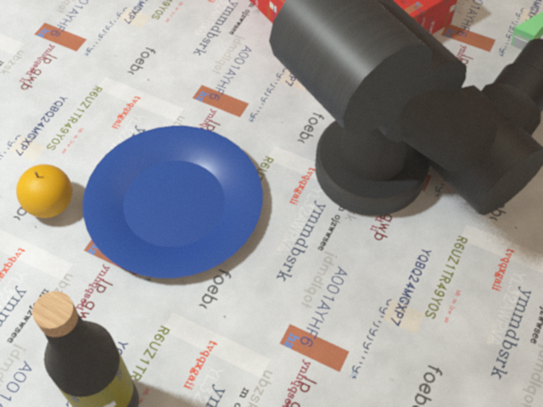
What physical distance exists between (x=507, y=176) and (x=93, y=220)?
0.456m

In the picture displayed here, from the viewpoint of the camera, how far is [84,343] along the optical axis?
60.3 centimetres

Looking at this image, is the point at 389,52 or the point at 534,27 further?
the point at 534,27

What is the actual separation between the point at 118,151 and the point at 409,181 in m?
0.343

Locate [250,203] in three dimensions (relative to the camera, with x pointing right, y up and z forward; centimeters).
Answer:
(-2.4, 0.0, 86.8)

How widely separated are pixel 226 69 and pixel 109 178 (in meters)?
0.221

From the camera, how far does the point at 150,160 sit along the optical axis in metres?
0.907

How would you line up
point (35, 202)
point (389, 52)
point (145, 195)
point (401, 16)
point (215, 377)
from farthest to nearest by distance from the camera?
point (145, 195) > point (35, 202) > point (215, 377) > point (401, 16) > point (389, 52)

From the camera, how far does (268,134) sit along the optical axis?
0.936 meters

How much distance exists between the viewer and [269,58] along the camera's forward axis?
1001 millimetres

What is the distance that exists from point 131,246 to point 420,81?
1.194 ft

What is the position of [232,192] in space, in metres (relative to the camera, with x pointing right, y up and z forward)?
(-0.045, 0.012, 0.882)

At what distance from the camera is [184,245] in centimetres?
85.0

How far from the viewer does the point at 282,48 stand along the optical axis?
68.1 cm

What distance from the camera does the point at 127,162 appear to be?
90.1 cm

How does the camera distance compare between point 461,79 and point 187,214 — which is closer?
point 461,79

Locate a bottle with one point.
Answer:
(82,356)

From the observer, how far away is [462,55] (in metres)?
1.003
